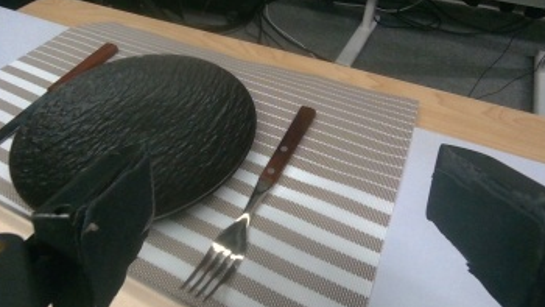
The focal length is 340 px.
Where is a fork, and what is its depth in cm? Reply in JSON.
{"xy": [217, 267], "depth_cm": 23.2}
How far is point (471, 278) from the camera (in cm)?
22.6
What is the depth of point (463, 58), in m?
1.485
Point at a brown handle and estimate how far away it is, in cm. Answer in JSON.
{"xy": [305, 114], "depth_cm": 32.3}
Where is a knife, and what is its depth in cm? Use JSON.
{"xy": [109, 49], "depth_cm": 40.7}
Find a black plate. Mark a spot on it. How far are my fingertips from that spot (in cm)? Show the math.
Where the fingertips would meet: at (283, 162), depth ≈ 11.2 cm
Black plate: at (168, 100), depth ≈ 33.6 cm
Ahead = object depth - fingertip depth = 33.6 - 11.2 = 22.4 cm
Right of the fingertips ≈ -9.6 cm
Down from the fingertips ≈ -4.9 cm
Distance = √(ahead² + right² + down²) = √(22.4² + (-9.6)² + (-4.9)²) = 24.9 cm
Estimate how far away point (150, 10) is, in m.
1.513
